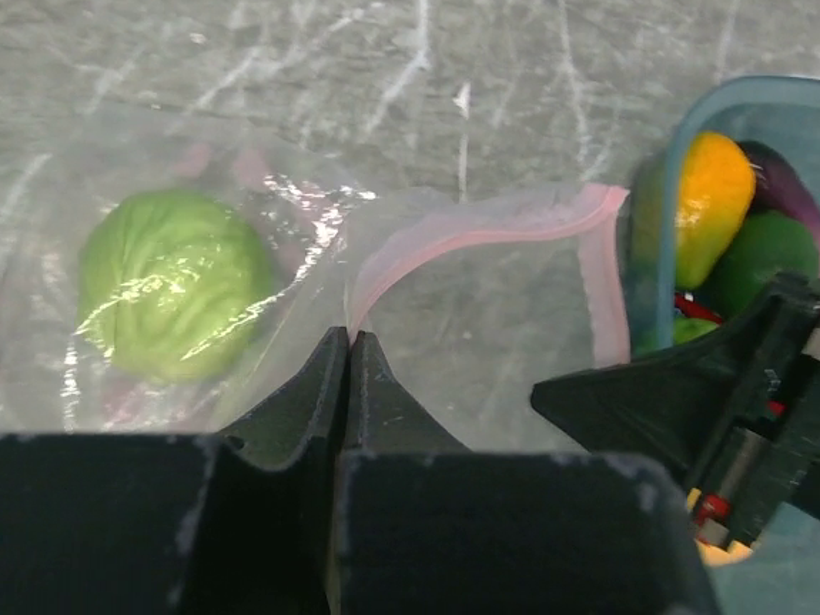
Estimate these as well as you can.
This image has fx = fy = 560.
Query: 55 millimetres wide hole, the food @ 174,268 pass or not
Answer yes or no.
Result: No.
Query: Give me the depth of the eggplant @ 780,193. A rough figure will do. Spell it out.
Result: Three hundred eighty-eight millimetres.
